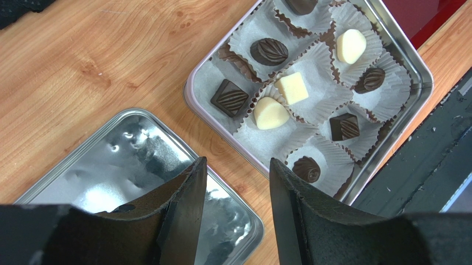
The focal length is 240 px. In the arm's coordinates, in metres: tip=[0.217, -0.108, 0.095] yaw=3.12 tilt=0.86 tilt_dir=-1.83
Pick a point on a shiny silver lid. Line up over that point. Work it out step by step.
Shiny silver lid: at (127, 160)
Going straight down, the gripper lands at: (214, 149)
Offset right in the image: about -0.079 m
Offset up in the image: about -0.009 m
Image right, in the arm's axes = (cos(yaw), sin(yaw)) = (cos(3.12), sin(3.12)) = (-1.000, 0.022)
Image up, in the arm's axes = (-sin(yaw), cos(yaw)) = (-0.022, -1.000)
Move = offset right * image right + offset up * image up = -0.079 * (-1.000, 0.022) + (-0.009) * (-0.022, -1.000) = (0.079, 0.007) m
Target = tip + move = (0.217, -0.108) + (0.079, 0.007) = (0.296, -0.101) m
Length of the move = sqrt(0.079^2 + 0.007^2) = 0.079 m
Lined up before moving (within 0.02 m)? 0.079 >= 0.02, so no
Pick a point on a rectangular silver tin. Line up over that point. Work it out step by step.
Rectangular silver tin: at (415, 60)
Going straight down, the gripper lands at: (214, 149)
Offset right in the image: about 0.193 m
Offset up in the image: about 0.091 m
Image right, in the arm's axes = (cos(yaw), sin(yaw)) = (cos(3.12), sin(3.12)) = (-1.000, 0.022)
Image up, in the arm's axes = (-sin(yaw), cos(yaw)) = (-0.022, -1.000)
Move = offset right * image right + offset up * image up = 0.193 * (-1.000, 0.022) + 0.091 * (-0.022, -1.000) = (-0.195, -0.087) m
Target = tip + move = (0.217, -0.108) + (-0.195, -0.087) = (0.022, -0.195) m
Length of the move = sqrt((-0.195)^2 + (-0.087)^2) = 0.214 m
Lined up before moving (within 0.02 m)? 0.214 >= 0.02, so no
